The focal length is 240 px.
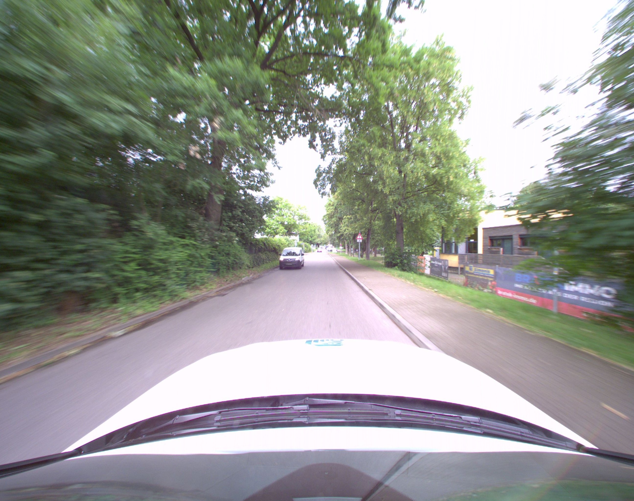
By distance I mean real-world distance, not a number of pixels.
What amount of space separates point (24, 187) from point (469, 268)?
21.3m

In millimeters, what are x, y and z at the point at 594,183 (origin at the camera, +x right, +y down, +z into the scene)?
(4363, -1037, 3791)

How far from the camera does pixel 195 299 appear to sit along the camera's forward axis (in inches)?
287

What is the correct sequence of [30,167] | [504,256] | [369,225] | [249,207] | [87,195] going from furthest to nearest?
[369,225] → [504,256] → [249,207] → [87,195] → [30,167]

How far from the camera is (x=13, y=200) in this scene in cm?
343

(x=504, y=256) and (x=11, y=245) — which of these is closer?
(x=11, y=245)

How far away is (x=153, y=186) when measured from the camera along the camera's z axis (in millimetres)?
6149

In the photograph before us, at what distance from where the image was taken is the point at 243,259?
13.1 meters

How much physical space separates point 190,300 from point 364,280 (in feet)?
21.9

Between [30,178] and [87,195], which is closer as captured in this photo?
[30,178]

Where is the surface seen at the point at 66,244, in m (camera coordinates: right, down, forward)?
(-4.59, -0.09, 4.27)

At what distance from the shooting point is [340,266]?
2099 cm

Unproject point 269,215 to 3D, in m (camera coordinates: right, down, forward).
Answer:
(-3.10, -1.99, 14.03)

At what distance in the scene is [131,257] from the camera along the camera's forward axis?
5903 millimetres

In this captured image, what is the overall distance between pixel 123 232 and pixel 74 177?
2366 mm

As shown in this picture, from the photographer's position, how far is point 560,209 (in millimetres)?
4234

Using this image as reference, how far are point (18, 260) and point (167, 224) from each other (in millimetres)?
4229

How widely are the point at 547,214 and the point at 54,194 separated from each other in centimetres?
904

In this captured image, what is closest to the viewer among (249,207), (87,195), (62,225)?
(62,225)

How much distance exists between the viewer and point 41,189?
381 centimetres

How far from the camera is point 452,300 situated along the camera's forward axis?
20.4 ft

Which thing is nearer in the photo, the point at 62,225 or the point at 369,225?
the point at 62,225

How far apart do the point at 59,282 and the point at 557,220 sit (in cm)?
907
